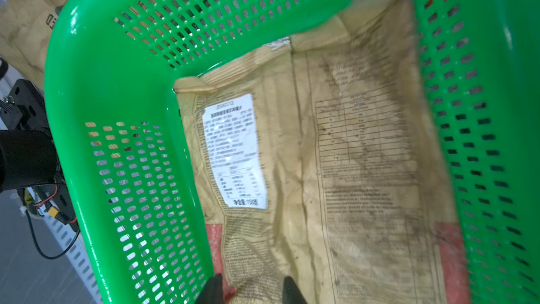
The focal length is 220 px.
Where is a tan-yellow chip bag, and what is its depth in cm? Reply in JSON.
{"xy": [342, 172], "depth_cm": 16.9}
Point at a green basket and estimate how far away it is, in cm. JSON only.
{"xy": [140, 186], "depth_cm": 19.0}
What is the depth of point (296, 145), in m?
0.176
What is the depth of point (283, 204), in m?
0.180
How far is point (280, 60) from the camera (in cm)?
17.4
